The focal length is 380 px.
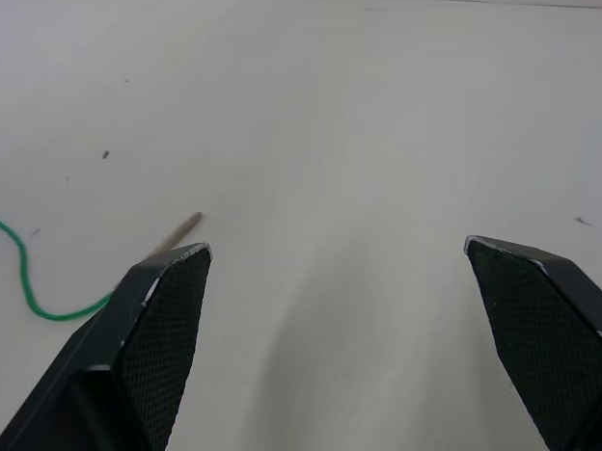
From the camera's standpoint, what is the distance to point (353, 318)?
136 millimetres

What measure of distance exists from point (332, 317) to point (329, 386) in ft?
0.08

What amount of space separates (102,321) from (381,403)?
0.09 m

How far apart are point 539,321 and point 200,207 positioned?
149mm

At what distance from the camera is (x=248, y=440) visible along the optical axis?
0.11 meters

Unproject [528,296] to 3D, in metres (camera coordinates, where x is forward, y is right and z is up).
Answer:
(0.073, 0.045, -0.014)

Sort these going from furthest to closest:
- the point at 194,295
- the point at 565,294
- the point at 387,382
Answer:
the point at 387,382
the point at 194,295
the point at 565,294

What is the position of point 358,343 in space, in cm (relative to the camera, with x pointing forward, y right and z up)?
(13.0, 2.0, -4.1)

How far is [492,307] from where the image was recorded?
0.09 m

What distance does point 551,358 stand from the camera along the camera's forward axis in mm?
67

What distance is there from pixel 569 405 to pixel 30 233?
22.8 centimetres

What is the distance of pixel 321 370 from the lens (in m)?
0.13

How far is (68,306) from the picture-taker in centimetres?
16.1

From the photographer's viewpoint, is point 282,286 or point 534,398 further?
point 282,286

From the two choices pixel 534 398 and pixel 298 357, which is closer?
pixel 534 398

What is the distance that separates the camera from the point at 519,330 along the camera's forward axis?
0.254 feet

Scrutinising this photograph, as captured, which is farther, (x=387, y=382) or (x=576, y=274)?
(x=387, y=382)

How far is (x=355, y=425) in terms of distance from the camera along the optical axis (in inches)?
4.49

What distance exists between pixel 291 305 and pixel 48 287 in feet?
0.37

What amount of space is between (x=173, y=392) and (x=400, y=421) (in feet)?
0.23

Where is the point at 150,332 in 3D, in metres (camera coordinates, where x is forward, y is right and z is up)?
(0.064, -0.025, -0.018)

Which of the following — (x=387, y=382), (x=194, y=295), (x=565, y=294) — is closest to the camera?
(x=565, y=294)

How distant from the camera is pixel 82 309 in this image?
0.16m
